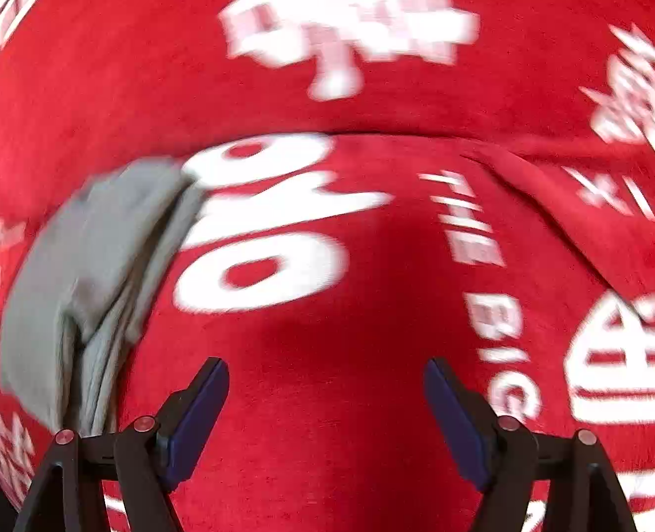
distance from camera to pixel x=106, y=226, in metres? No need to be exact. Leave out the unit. 0.23
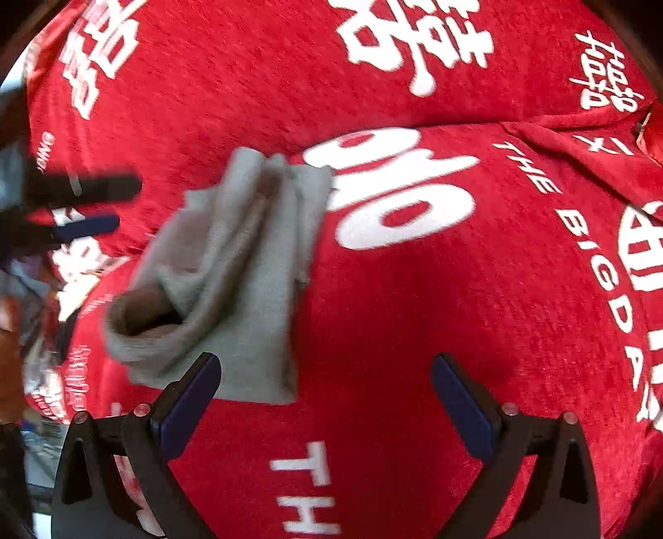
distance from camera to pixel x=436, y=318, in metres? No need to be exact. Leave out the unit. 0.15
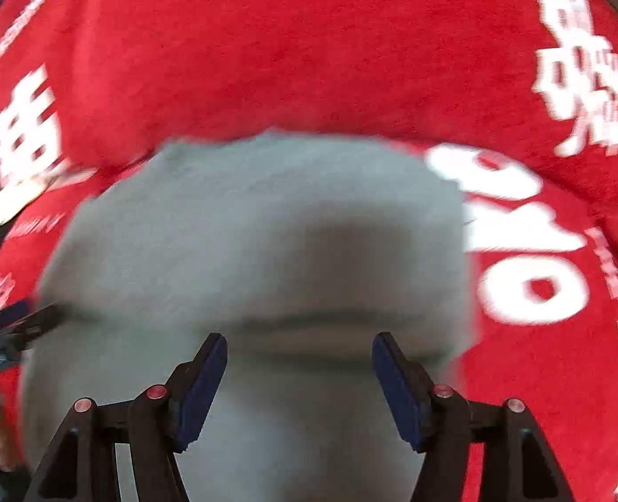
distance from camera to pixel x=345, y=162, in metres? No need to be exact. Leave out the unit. 0.22
